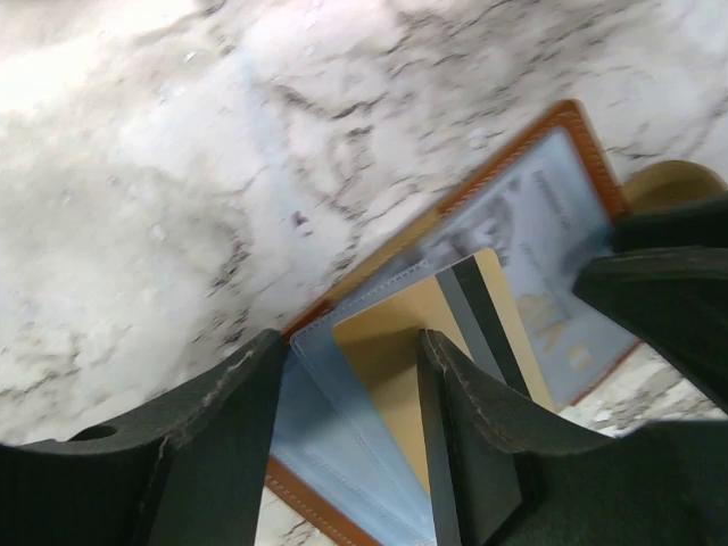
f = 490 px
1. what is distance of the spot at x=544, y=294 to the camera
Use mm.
The spot at x=544, y=294 sits about 179 mm away.
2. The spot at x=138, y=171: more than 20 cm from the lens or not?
Nope.
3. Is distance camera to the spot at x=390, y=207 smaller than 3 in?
Nope.
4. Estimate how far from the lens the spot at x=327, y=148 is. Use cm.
Its depth is about 14.3 cm.
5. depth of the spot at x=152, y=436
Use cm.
That's 7.1 cm.
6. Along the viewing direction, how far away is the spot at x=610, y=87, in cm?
Estimated at 16.2 cm.
